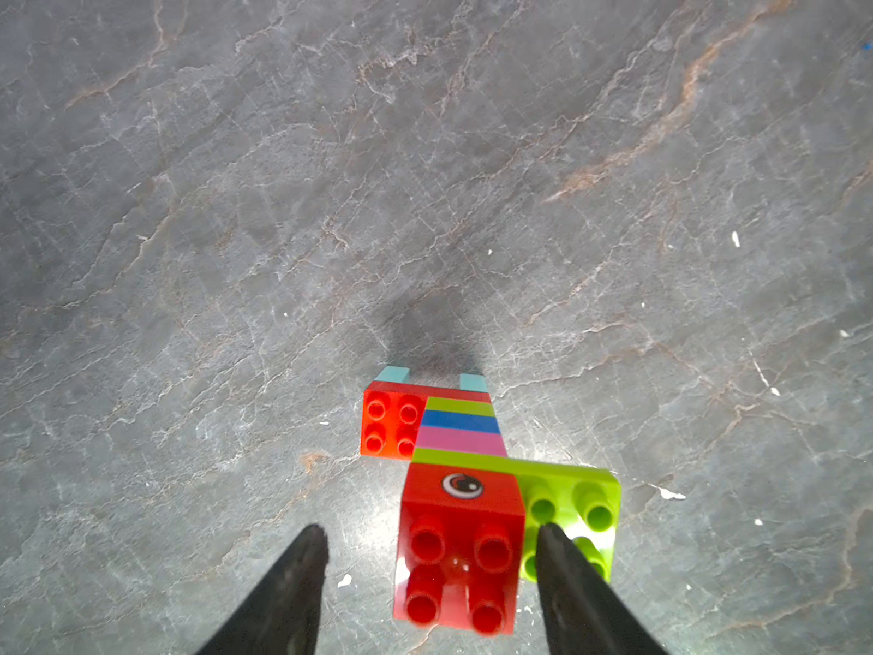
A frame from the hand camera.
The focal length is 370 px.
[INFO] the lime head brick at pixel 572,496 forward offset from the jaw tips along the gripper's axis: 0.013 m.
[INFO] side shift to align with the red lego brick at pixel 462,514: 0.006 m right.
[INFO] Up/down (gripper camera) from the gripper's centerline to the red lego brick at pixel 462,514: Up.
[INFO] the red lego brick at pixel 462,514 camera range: 0.086 m.
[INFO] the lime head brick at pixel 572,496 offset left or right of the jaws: 0.040 m right.
